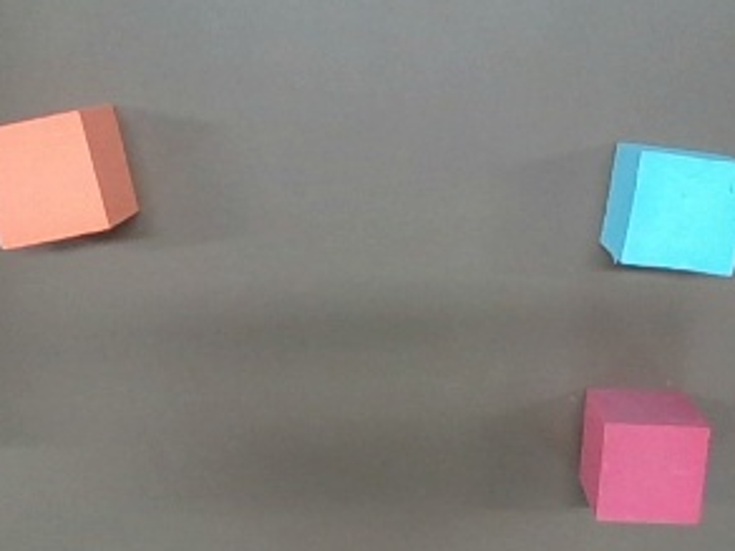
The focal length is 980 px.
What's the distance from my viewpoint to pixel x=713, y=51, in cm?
53.6 cm

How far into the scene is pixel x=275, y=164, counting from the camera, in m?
0.559 m

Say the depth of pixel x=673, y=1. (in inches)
20.9 in

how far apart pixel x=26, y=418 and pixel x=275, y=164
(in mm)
220 mm

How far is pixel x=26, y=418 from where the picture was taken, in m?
0.597 m

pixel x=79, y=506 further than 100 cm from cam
no

